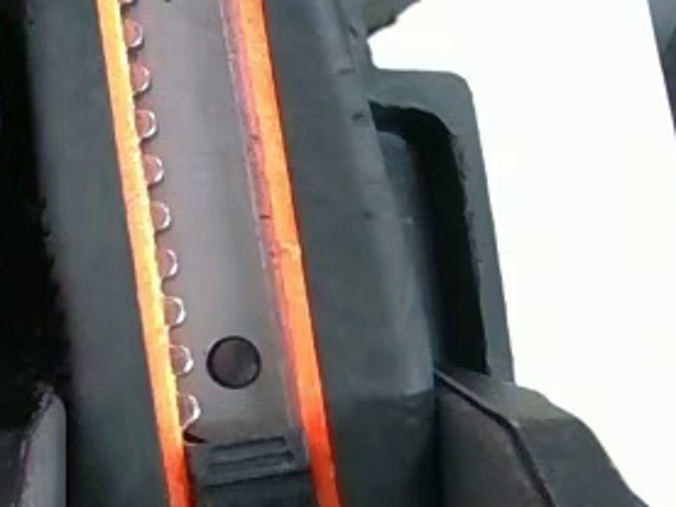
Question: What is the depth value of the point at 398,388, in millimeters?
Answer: About 92 millimeters.

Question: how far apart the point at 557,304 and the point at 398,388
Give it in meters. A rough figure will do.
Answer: About 0.07 meters.

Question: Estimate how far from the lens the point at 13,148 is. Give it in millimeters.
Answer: About 100 millimeters.

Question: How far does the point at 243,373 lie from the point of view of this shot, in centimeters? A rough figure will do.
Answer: About 9 centimeters.

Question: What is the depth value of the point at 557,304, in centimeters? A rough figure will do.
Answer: About 15 centimeters.

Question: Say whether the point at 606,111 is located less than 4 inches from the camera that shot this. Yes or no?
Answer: No.

